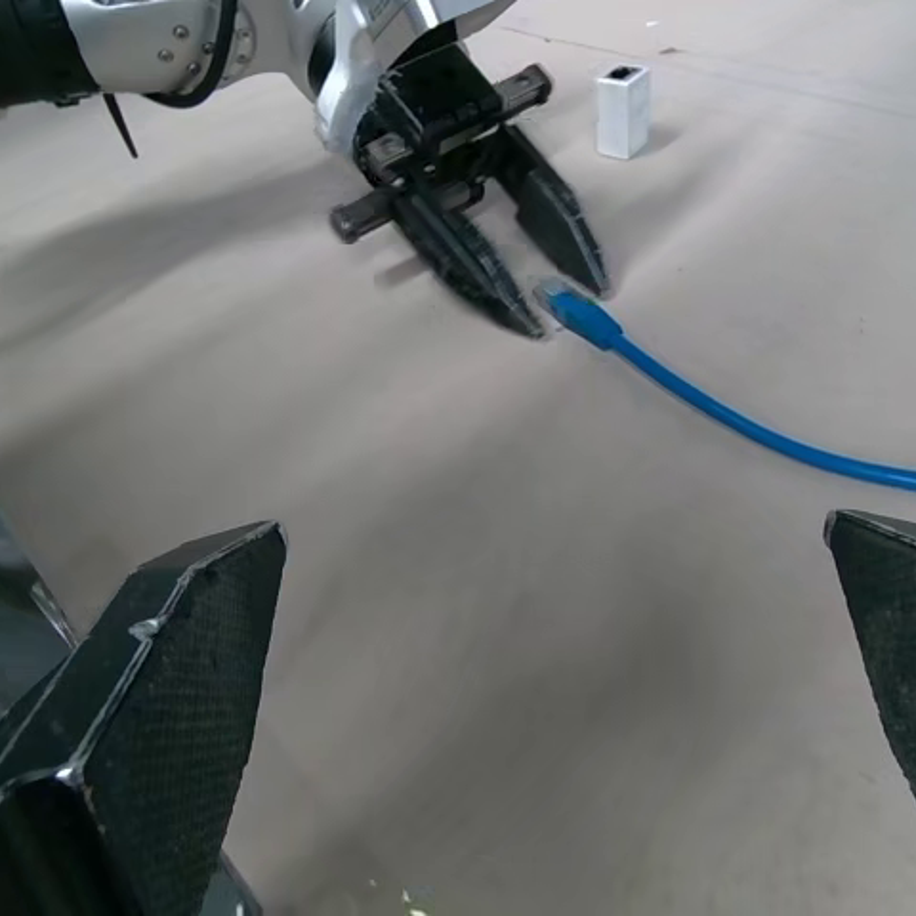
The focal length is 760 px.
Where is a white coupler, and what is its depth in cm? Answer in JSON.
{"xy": [624, 113], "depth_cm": 32.0}
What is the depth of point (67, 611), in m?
0.21
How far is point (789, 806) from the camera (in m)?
0.15
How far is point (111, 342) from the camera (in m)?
0.29
